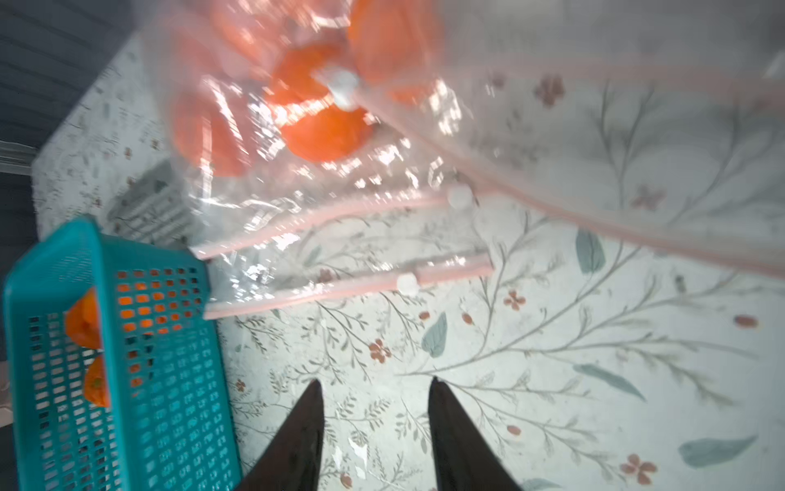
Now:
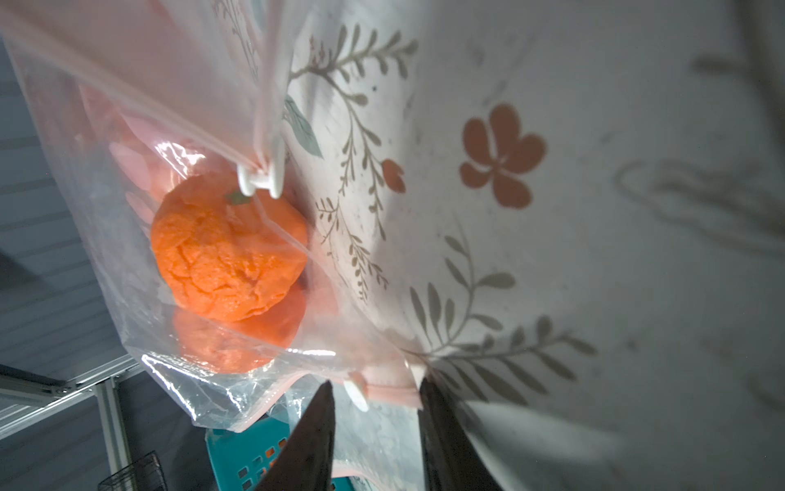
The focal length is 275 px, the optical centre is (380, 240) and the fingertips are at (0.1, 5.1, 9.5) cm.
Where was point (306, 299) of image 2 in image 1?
[369, 136]
